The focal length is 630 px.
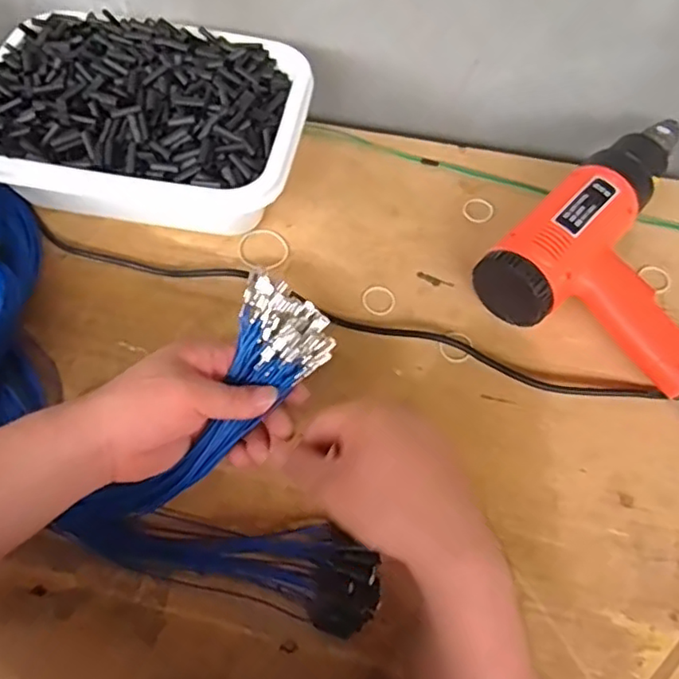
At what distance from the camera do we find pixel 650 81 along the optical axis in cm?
63.8

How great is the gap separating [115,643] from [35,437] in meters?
0.152

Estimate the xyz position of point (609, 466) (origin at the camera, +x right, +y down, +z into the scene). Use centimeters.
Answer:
(21.0, 9.9, 49.7)

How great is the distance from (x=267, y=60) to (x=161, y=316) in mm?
272

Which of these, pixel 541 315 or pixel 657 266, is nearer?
pixel 541 315

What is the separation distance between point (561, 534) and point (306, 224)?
0.353 m

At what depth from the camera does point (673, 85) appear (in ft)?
2.085

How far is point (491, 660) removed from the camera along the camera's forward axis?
1.064ft

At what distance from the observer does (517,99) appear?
2.223 ft

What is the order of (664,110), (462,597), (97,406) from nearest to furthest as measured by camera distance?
(462,597), (97,406), (664,110)

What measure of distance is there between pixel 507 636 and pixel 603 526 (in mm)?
188

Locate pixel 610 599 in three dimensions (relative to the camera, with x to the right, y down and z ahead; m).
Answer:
(0.191, 0.184, 0.451)

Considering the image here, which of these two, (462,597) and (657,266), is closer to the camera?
(462,597)

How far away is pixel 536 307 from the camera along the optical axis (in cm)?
51.9

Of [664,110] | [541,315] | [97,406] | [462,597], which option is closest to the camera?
[462,597]

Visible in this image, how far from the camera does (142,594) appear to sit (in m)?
0.440

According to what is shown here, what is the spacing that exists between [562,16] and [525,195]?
0.168 meters

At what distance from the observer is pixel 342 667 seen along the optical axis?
419mm

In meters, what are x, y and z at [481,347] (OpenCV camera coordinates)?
(0.121, 0.007, 0.544)

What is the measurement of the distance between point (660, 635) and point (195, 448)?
347 millimetres

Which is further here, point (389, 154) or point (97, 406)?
point (389, 154)

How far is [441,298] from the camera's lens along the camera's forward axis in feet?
1.884

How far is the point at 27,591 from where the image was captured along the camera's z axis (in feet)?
1.445
